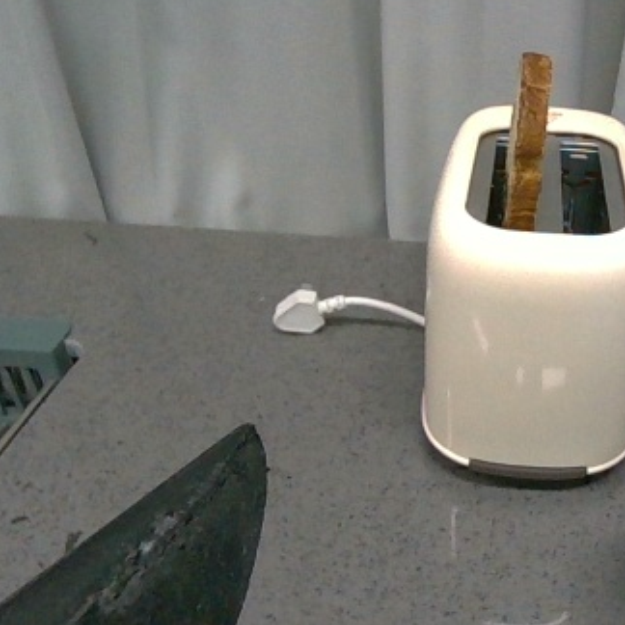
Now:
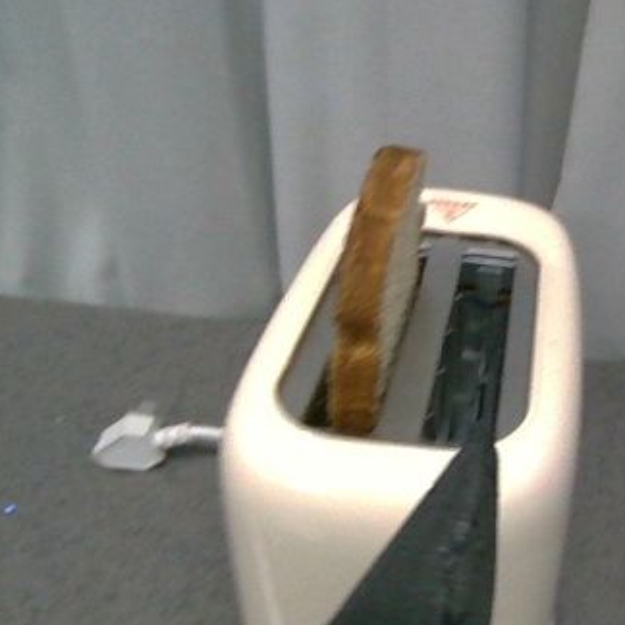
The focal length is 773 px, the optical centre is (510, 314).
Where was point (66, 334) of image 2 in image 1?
[218, 250]
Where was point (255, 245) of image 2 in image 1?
[366, 175]
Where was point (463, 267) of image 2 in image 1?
[561, 153]
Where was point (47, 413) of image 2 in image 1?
[222, 301]
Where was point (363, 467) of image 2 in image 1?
[535, 246]
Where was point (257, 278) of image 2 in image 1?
[366, 203]
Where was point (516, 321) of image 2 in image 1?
[608, 178]
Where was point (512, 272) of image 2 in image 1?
[596, 155]
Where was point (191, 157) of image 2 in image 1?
[320, 102]
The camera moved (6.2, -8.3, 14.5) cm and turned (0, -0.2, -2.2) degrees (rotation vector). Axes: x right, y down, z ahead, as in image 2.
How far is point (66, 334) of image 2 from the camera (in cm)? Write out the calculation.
Match in image 1: (218, 250)
Lens distortion: small
Corrected for the turn = (218, 250) rotated by (0, 0.2, 2.2) degrees = (224, 239)
Disparity in x = 224 - 66 = 158 px
Pixels from centre = 224 - 510 = -286 px
Depth = (focal length × move right - pixels from centre × move ahead) / disparity = (773 × 6.2 - (-286) × 14.5) / 158 = (4792.6 - (-4147)) / 158 = 8939.6 / 158 = 56.6 cm
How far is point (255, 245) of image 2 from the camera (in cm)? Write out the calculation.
Match in image 1: (366, 175)
Lens distortion: small
Corrected for the turn = (366, 175) rotated by (0, 0.2, 2.2) degrees = (374, 170)
Disparity in x = 374 - 255 = 119 px
Pixels from centre = 374 - 510 = -136 px
Depth = (focal length × move right - pixels from centre × move ahead) / disparity = (773 × 6.2 - (-136) × 14.5) / 119 = (4792.6 - (-1972)) / 119 = 6764.6 / 119 = 56.8 cm
